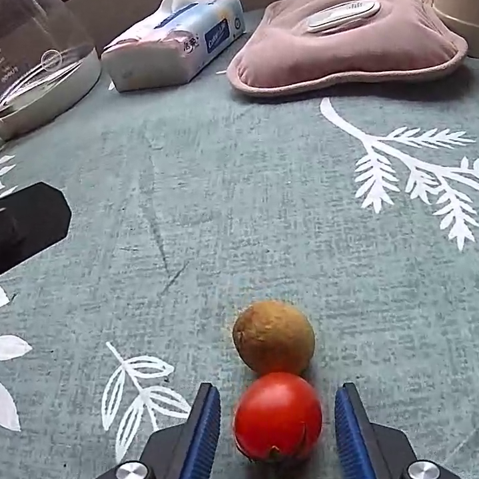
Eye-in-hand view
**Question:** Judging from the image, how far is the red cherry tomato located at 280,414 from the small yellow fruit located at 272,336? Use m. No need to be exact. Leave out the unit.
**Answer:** 0.03

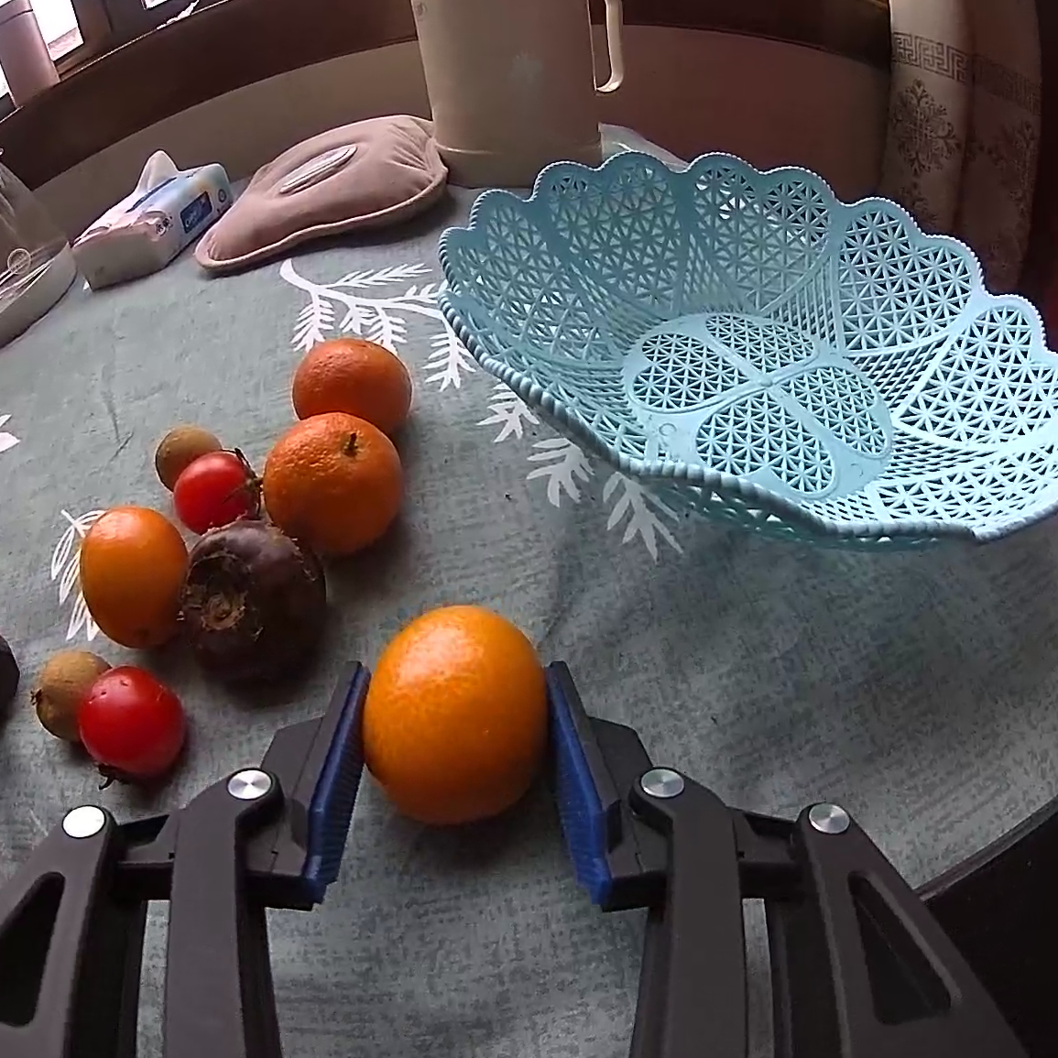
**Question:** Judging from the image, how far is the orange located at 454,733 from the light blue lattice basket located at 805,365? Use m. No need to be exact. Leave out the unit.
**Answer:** 0.19

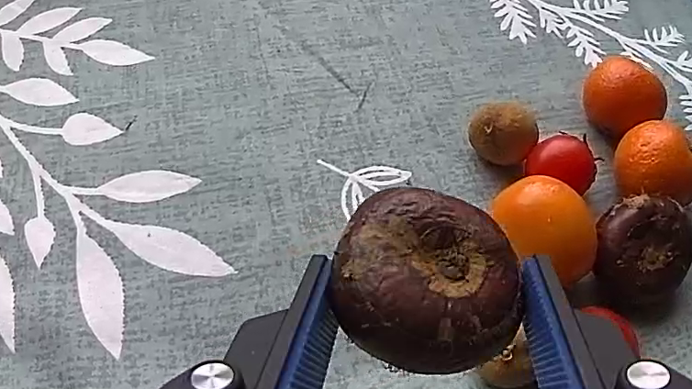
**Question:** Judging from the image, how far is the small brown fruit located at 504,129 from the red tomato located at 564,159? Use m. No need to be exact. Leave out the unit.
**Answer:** 0.03

